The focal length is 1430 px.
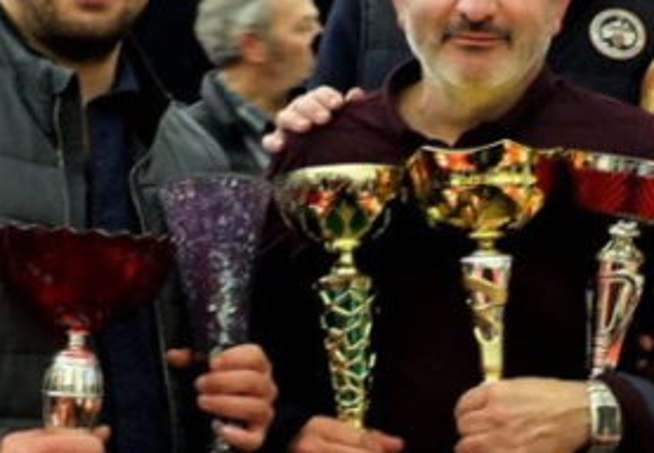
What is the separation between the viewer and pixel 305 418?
6.26 feet

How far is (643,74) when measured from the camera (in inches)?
92.6

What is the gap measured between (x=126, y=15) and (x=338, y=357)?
0.54 m

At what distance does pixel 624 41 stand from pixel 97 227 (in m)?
0.99

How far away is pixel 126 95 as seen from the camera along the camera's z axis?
76.7 inches

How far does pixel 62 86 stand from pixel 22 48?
0.28 feet

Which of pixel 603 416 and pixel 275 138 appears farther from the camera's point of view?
pixel 275 138

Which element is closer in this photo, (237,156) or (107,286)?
(107,286)

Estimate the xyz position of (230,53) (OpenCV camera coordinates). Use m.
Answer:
(-0.28, -0.50, 4.15)

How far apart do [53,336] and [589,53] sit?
1063 mm

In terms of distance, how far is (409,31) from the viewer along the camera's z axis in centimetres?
191

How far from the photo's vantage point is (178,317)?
6.34 ft

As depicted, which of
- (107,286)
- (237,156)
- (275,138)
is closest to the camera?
(107,286)

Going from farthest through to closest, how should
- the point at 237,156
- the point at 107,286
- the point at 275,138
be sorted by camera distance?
the point at 237,156 > the point at 275,138 > the point at 107,286

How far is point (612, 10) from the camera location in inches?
94.7

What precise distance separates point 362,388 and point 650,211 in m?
0.43

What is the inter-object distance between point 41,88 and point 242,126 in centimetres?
219

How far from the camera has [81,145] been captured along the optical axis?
6.12 ft

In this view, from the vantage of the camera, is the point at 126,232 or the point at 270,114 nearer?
the point at 126,232

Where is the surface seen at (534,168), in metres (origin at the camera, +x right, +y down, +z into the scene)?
(0.26, -0.07, 1.79)

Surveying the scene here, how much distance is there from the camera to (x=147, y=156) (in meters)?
1.94

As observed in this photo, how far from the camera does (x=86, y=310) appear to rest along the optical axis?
1.70 meters

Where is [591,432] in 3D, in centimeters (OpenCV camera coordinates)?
(32, 25, 173)
